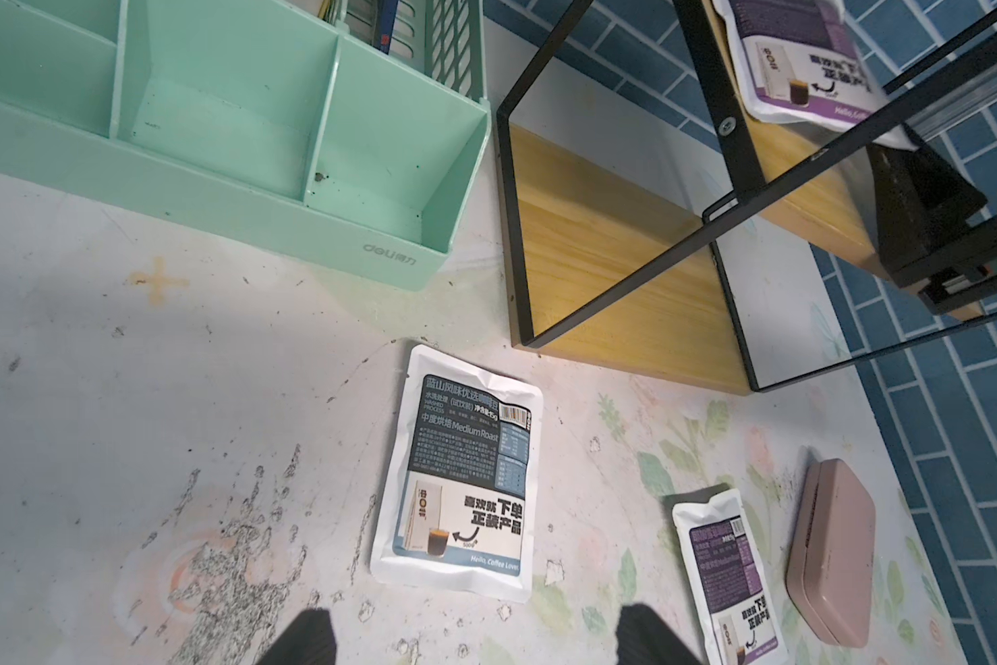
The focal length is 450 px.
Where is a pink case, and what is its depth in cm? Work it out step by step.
Position in the image: (832, 550)
Edge pixels: (825, 642), (835, 459)
Apparent span = √((835 − 825)² + (642 − 459)²) = 183 px
Real span ≈ 15.8 cm
Distance = focal length × real span / apparent span = 450 × 15.8 / 183 = 38.9 cm
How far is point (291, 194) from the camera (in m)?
0.24
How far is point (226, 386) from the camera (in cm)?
22.1
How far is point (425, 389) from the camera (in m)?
0.26
